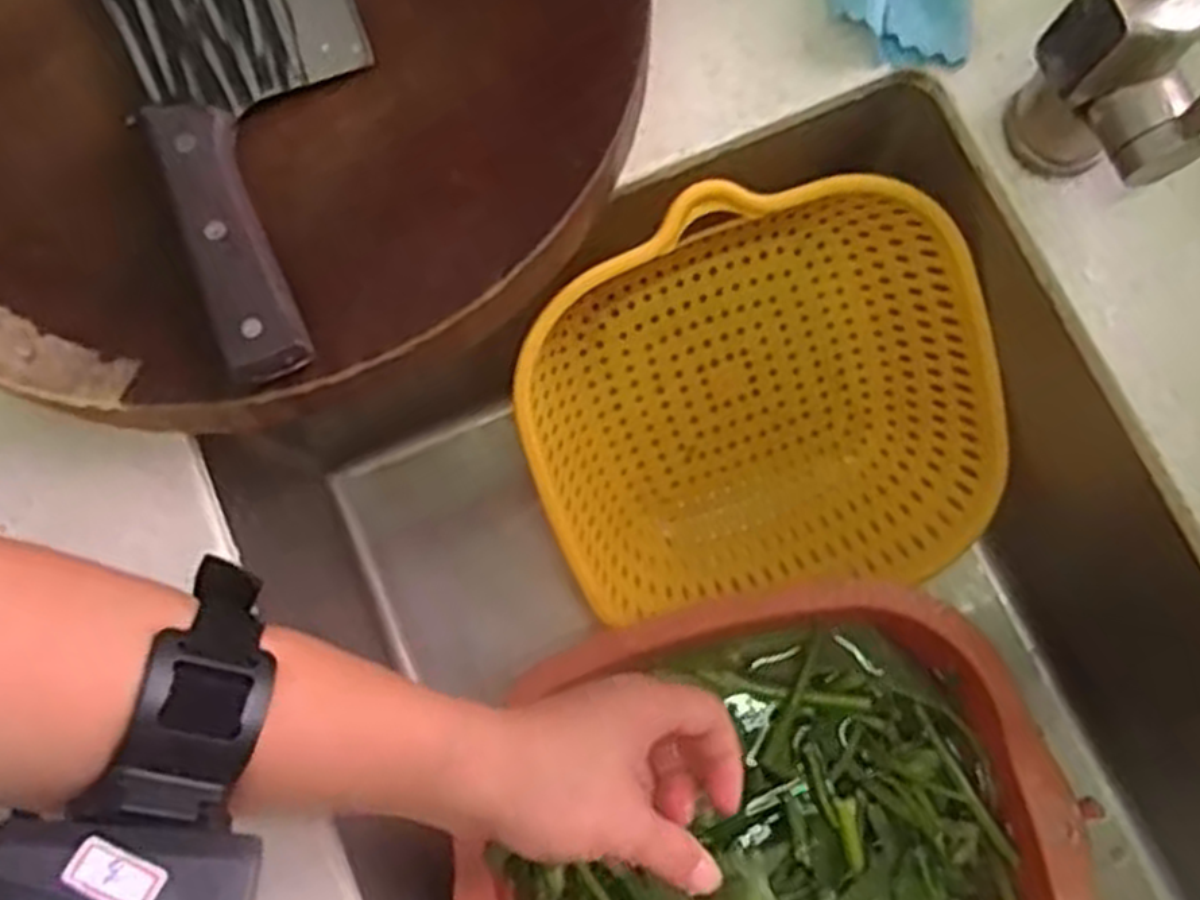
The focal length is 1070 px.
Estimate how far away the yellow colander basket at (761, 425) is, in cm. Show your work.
Endpoints: (511, 397), (1004, 397)
True size ≈ 26.3 cm
Apparent size = 1004 - 511 = 493 px
Depth = focal length × true size / apparent size = 1070 × 26.3 / 493 = 57.1 cm
